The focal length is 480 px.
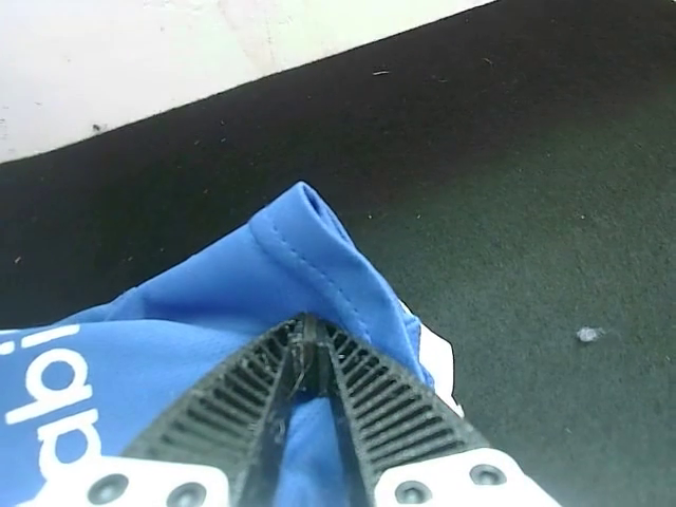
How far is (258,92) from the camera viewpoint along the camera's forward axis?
0.873 ft

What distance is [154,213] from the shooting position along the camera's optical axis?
23.0 cm

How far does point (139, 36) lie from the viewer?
0.739 ft

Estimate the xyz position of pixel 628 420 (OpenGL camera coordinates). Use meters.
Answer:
(0.108, -0.064, -0.175)

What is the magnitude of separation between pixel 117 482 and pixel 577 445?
159 millimetres

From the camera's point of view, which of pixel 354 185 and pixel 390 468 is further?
pixel 354 185

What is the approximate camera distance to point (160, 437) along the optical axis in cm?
8.4

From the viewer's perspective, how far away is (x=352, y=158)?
240mm

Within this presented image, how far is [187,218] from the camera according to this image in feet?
0.747

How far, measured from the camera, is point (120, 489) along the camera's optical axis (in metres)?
0.074

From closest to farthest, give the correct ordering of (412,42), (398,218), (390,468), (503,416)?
(390,468), (503,416), (398,218), (412,42)

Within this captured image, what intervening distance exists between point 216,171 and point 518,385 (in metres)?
0.167

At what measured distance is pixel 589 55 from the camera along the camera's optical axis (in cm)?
26.6

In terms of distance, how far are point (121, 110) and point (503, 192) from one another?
0.197 meters

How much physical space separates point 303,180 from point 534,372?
132 millimetres

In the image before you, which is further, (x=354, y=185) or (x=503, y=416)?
(x=354, y=185)

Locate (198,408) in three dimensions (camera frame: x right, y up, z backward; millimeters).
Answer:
(-25, -31, -91)
